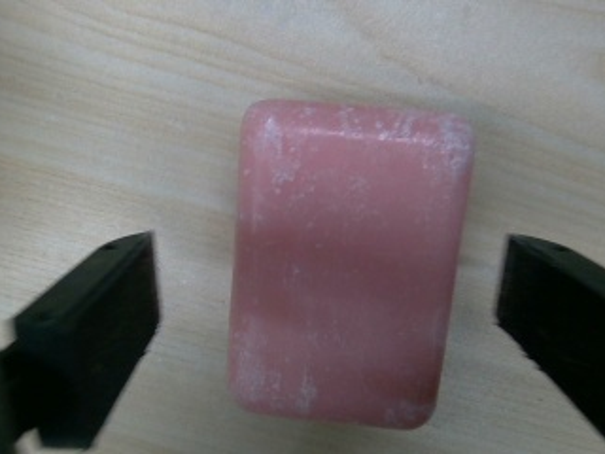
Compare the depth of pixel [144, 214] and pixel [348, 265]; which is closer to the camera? pixel [348, 265]
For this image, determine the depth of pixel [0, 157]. roughly 12 cm
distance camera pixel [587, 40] roughly 11 cm
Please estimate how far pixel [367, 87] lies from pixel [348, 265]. roughly 5 cm
